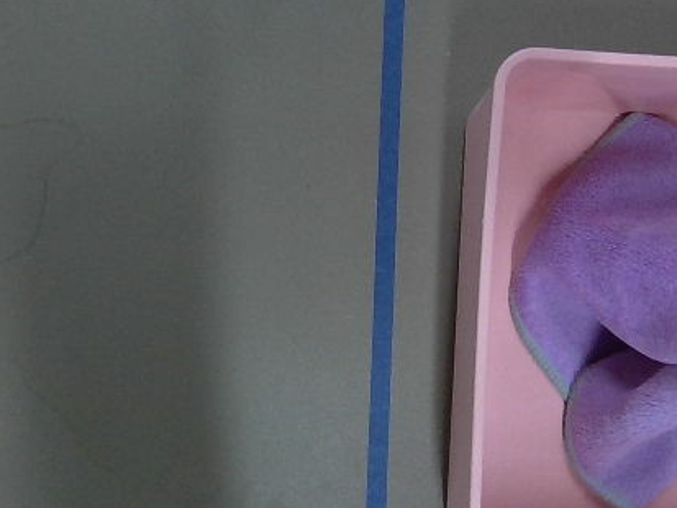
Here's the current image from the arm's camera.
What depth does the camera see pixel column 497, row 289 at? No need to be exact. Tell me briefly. 38cm or so.
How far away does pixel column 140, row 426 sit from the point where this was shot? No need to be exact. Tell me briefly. Somewhere near 39cm.
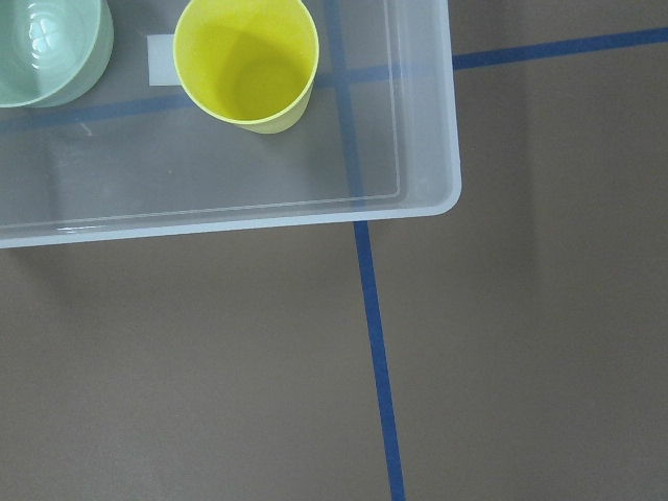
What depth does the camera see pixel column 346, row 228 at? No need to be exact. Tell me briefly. 34cm or so.
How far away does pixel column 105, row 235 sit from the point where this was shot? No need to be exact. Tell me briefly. Somewhere near 24cm.
